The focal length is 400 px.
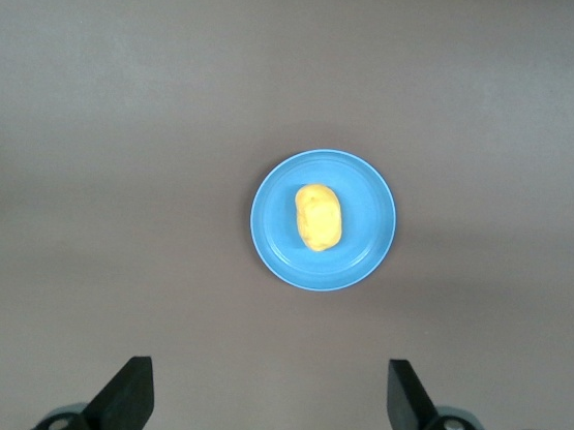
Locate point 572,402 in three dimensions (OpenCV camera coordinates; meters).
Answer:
(0.459, 0.302, 0.617)

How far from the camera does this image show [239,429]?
0.630 metres

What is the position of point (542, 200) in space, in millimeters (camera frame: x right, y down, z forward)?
(366, -21, 557)

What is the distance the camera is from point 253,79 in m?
0.527

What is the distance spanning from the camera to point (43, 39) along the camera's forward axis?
51.9cm

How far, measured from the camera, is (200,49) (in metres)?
0.520

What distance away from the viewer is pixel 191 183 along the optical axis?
555 mm

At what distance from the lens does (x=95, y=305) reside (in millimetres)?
590

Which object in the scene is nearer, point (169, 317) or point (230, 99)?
point (230, 99)

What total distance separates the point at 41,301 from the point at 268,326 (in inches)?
13.07

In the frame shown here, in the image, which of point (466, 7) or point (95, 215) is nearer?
point (466, 7)

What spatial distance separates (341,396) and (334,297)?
0.550 feet

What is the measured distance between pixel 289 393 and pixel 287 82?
0.461 metres

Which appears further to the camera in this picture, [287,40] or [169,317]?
[169,317]

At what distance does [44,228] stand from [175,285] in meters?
0.196

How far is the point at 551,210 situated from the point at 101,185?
63.6 centimetres

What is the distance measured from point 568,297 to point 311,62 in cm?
51.3

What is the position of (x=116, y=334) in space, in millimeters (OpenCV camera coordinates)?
(-254, 178, 598)

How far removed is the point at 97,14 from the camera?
0.513 m

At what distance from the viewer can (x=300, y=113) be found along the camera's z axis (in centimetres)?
53.6

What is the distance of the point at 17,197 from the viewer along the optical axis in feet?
1.833
